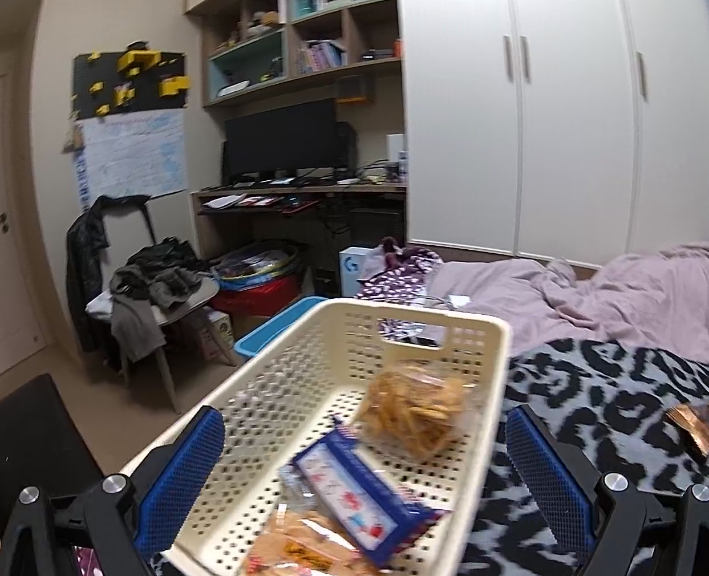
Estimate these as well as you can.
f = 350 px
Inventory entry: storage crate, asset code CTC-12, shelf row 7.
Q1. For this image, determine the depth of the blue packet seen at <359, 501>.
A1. approx. 7 inches

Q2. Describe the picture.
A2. A gripper is positioned around a plastic basket of packaged snacks in a bedroom with a bed, a desk, a chair and white wardrobes.

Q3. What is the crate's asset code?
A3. CTC-12

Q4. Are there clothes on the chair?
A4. Yes, there are clothes piled on the chair.

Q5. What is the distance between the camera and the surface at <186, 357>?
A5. approx. 66 inches

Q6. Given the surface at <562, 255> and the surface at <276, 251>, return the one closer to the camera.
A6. the surface at <562, 255>

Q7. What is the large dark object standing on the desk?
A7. It is a computer monitor.

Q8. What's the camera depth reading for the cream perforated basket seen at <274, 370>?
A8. approx. 11 inches

